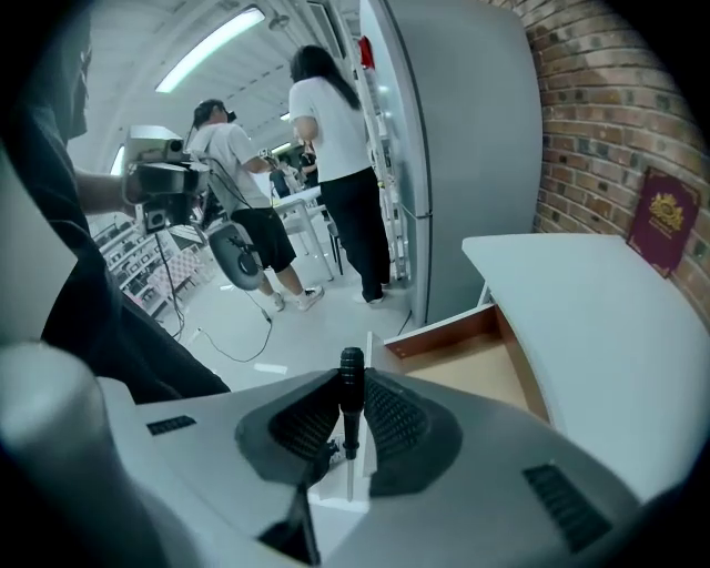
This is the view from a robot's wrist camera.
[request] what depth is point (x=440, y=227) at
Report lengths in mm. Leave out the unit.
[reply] 552
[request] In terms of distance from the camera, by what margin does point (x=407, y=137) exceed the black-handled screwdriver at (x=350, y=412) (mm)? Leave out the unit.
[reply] 286
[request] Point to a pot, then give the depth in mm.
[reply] No pot in view
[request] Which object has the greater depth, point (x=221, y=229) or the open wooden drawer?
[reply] point (x=221, y=229)
